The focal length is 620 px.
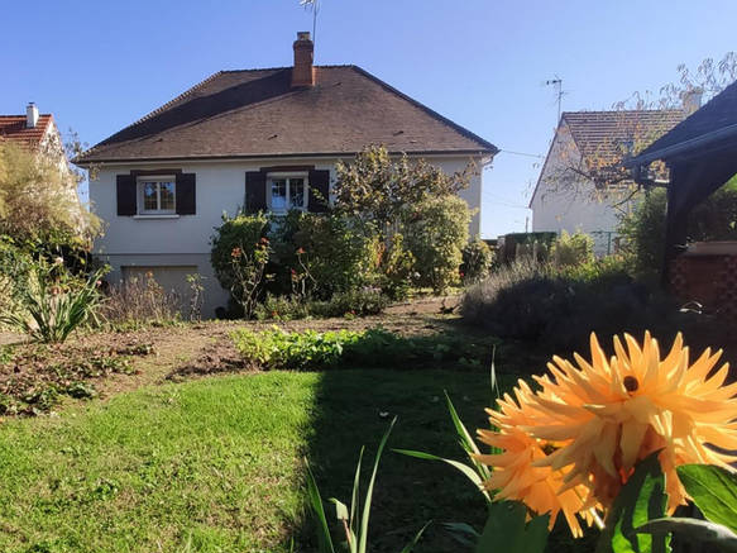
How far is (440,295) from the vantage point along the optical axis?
43.0 ft

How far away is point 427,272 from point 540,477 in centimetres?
1293

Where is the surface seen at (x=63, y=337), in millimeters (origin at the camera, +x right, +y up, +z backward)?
(-3162, -620, -5987)

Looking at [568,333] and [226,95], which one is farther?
[226,95]

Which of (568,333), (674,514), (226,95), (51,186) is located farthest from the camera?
(226,95)

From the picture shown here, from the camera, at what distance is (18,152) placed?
14176 millimetres

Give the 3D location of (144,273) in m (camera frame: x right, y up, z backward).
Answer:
(-5.95, 0.07, -15.80)

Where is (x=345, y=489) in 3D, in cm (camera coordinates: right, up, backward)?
(-11, -95, -273)

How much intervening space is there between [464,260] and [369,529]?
1343 centimetres

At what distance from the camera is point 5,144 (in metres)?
14.1

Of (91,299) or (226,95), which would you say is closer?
(91,299)

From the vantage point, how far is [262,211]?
49.5 feet

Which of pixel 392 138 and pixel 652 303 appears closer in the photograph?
pixel 652 303

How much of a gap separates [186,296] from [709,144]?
11355 millimetres

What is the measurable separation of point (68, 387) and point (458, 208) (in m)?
10.8

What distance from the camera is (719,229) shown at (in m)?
10.5

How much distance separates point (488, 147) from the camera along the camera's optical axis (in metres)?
16.2

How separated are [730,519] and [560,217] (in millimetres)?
30681

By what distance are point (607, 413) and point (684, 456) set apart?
0.10 meters

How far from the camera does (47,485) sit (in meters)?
2.66

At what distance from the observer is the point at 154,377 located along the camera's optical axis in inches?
194

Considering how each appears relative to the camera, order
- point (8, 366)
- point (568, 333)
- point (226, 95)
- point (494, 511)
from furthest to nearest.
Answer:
1. point (226, 95)
2. point (568, 333)
3. point (8, 366)
4. point (494, 511)

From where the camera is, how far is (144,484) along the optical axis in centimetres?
271
